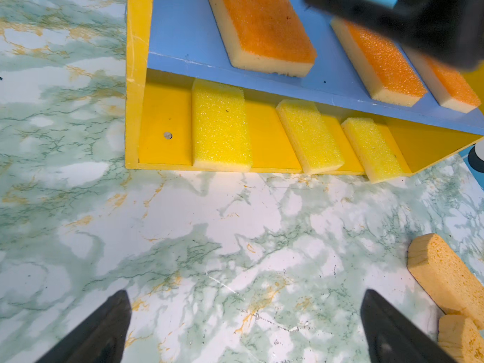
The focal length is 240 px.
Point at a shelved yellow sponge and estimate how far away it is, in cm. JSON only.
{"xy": [379, 161], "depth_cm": 40.2}
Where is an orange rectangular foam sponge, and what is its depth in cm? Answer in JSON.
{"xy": [454, 95], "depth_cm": 30.5}
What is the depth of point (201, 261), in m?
0.24
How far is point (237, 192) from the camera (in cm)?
29.7
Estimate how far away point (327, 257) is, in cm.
30.7
